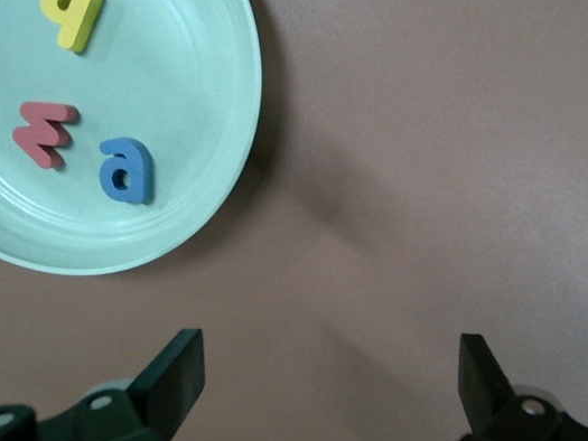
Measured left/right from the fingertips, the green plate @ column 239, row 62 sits 0.05 metres to the left.
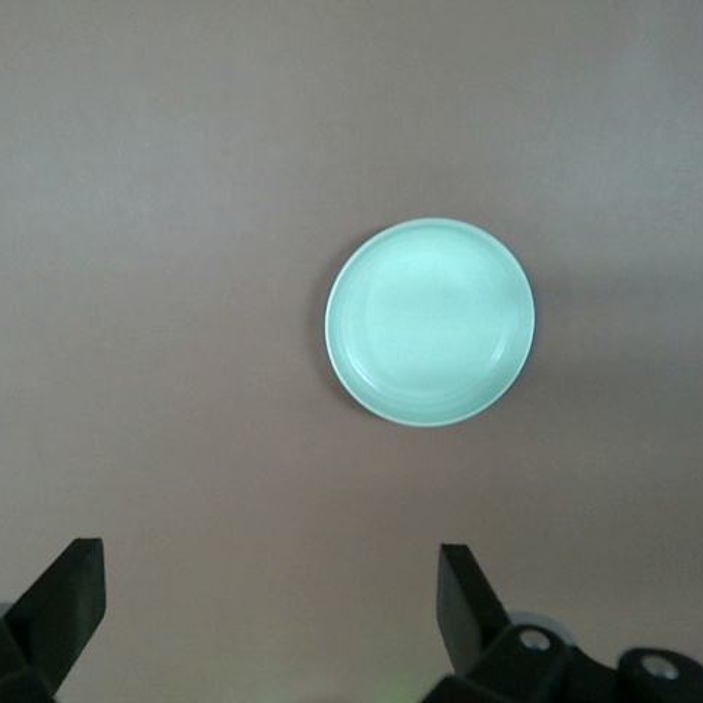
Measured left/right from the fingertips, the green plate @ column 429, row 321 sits 0.13 metres to the right.
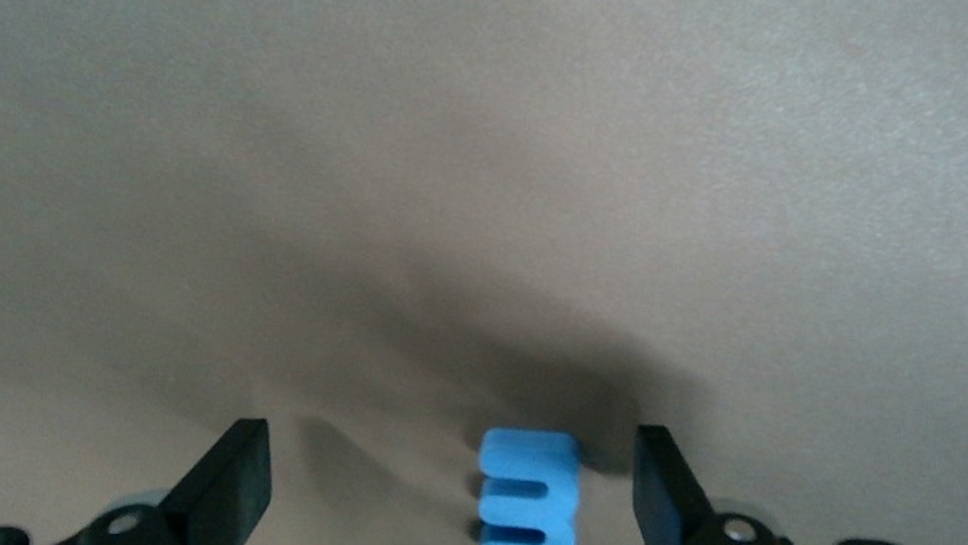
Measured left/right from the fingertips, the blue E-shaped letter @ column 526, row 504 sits 0.02 metres to the right.
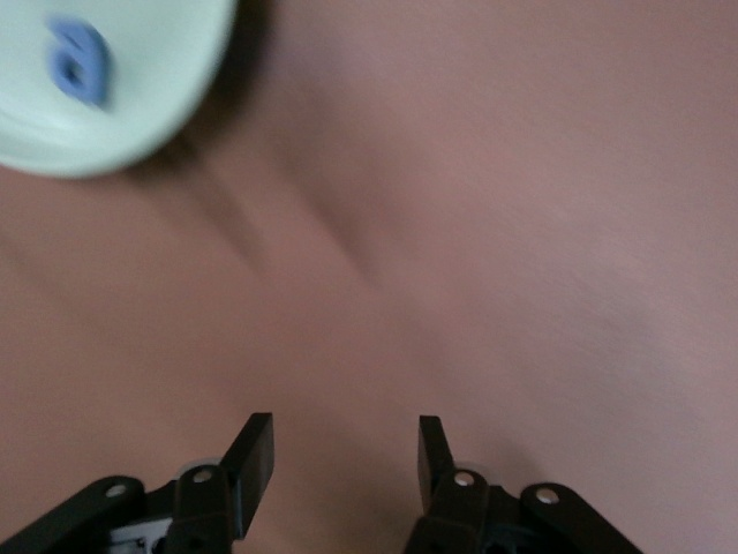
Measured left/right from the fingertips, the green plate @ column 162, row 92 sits 0.08 metres to the left.
